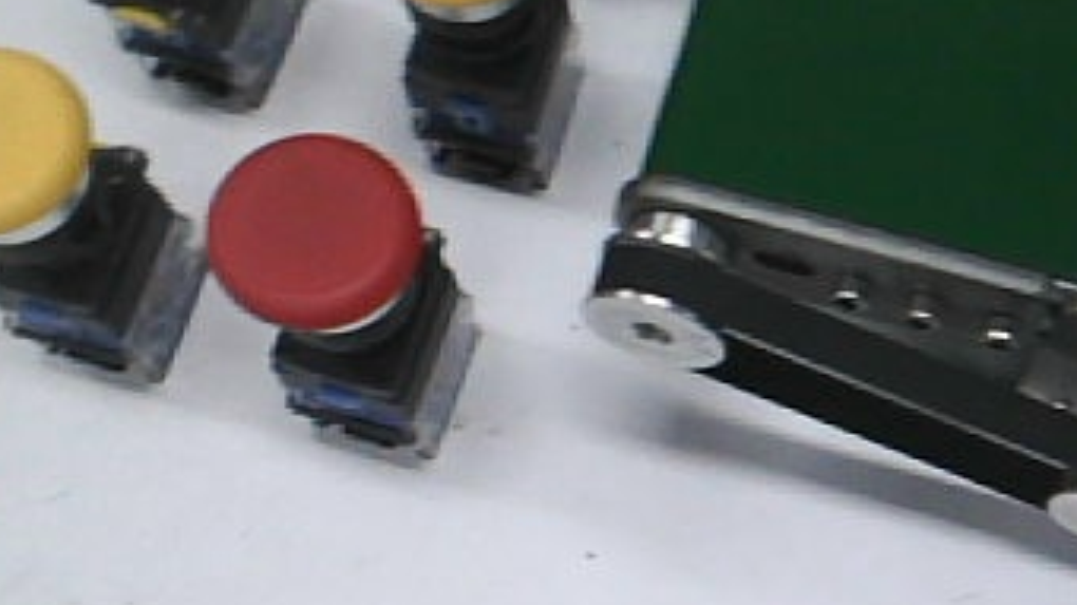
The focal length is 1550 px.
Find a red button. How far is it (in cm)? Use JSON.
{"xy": [318, 242], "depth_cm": 27.5}
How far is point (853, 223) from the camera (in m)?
0.279
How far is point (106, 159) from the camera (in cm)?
31.7
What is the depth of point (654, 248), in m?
0.278
